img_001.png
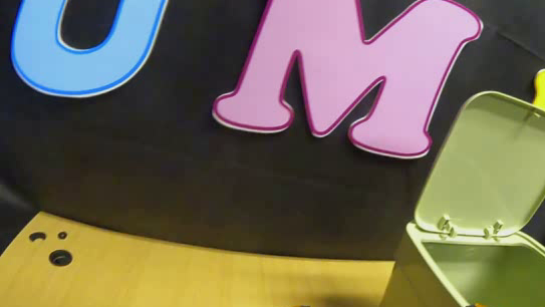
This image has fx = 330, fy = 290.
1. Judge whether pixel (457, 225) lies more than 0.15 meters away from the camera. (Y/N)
Y
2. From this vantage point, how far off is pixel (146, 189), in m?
0.540
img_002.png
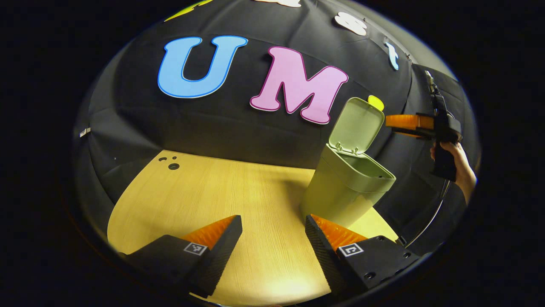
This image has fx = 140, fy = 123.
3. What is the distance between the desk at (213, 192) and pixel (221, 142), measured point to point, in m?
0.248
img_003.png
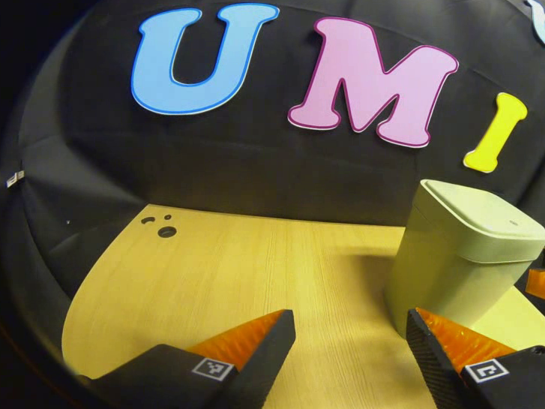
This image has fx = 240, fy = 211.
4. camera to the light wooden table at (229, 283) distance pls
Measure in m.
0.475
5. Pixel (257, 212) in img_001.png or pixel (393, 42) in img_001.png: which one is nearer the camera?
pixel (393, 42) in img_001.png
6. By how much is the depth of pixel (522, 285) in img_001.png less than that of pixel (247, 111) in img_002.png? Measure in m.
0.192
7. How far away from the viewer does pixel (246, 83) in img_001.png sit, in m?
0.457
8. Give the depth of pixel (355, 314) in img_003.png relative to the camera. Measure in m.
0.404
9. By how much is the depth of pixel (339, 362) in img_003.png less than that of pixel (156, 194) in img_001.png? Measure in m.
0.241
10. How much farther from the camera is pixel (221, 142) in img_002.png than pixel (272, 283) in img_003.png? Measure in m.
0.089
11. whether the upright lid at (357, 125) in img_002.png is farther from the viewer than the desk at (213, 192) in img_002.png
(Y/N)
N
